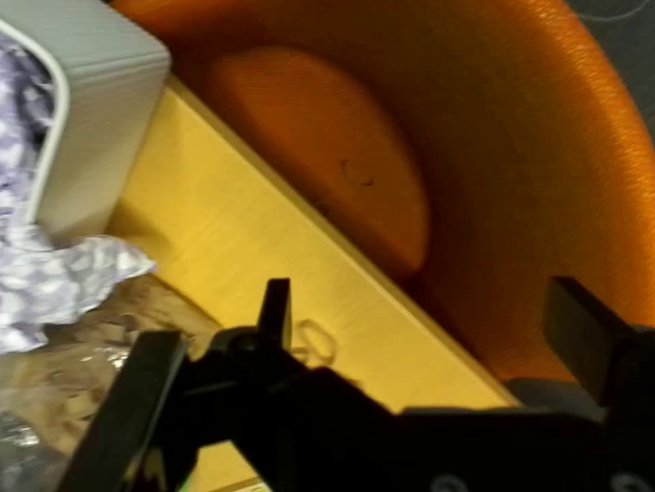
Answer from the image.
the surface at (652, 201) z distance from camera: 35 centimeters
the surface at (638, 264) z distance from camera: 37 centimeters
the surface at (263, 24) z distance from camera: 57 centimeters
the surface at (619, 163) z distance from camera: 35 centimeters
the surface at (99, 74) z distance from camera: 32 centimeters
